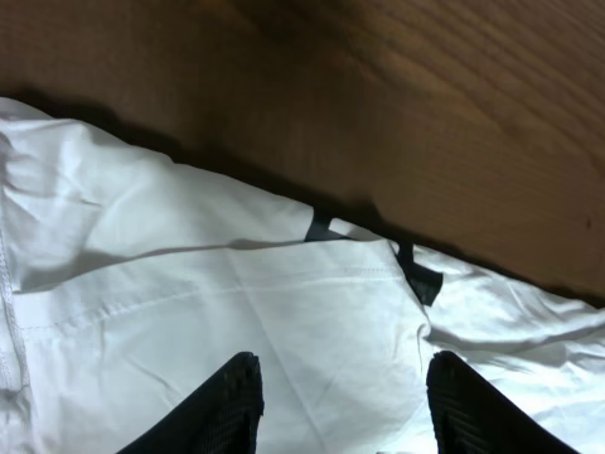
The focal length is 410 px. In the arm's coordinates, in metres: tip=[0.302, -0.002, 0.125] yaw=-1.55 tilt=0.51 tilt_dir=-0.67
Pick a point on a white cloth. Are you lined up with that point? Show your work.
White cloth: at (139, 270)
Where the gripper would land: (262, 276)
Gap right in the image ≈ -0.058 m
Gap up in the image ≈ 0.005 m
Image right, in the arm's axes = (cos(yaw), sin(yaw)) = (cos(-1.55), sin(-1.55)) = (0.021, -1.000)
Image up, in the arm's axes = (-sin(yaw), cos(yaw)) = (1.000, 0.021)
Move = gap right × image right + gap up × image up = -0.058 × (0.021, -1.000) + 0.005 × (1.000, 0.021) = (0.004, 0.058) m
New position = tip + move = (0.302, -0.002) + (0.004, 0.058) = (0.306, 0.056) m
Length of the move = √(0.004² + 0.058²) = 0.058 m
Lined up (within 0.02 m)? 0.058 ≥ 0.02, so no
